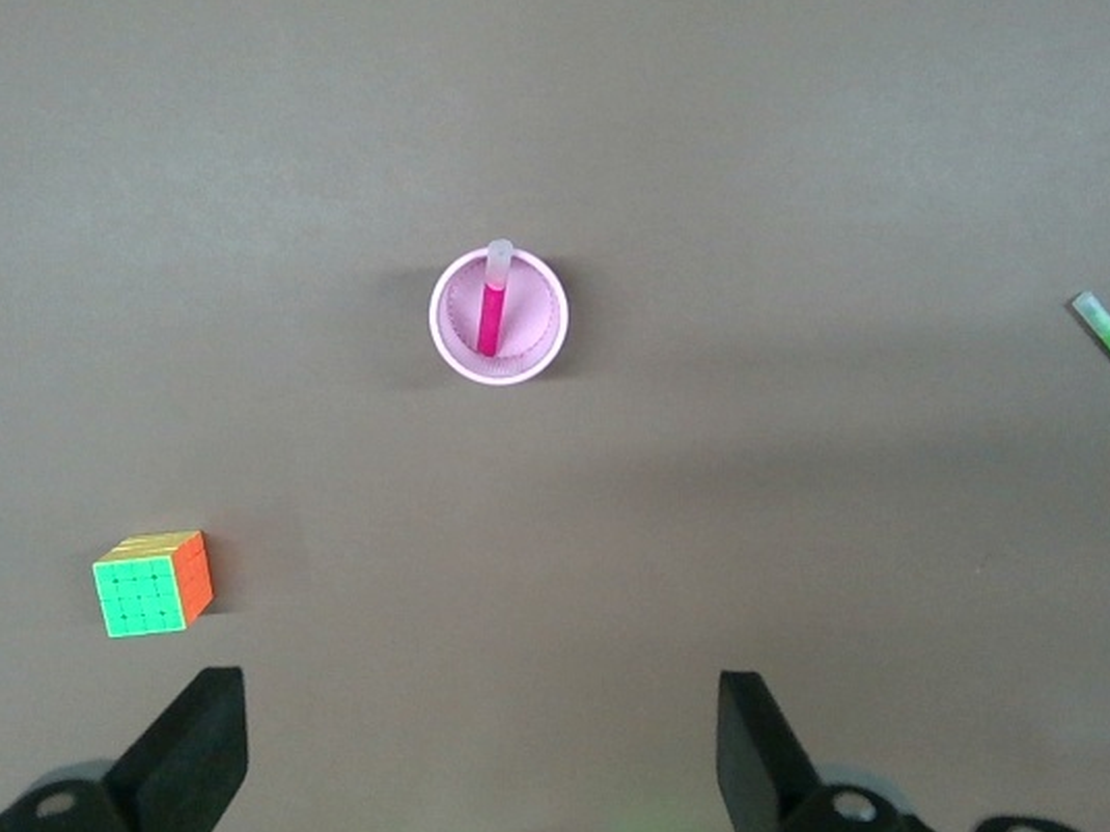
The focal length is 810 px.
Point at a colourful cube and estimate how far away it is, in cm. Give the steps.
Position in the image: (150, 581)
Edge pixels: (145, 537), (161, 631)
Size in pixels = √((161 - 145)² + (631 - 537)²) = 95 px
Actual size ≈ 7.4 cm
Depth = focal length × actual size / size in pixels = 810 × 7.4 / 95 = 63.1 cm
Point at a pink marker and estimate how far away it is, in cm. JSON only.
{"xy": [501, 250], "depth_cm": 50.7}
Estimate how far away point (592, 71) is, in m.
0.587
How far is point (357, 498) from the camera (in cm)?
64.5
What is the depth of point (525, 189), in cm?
60.2
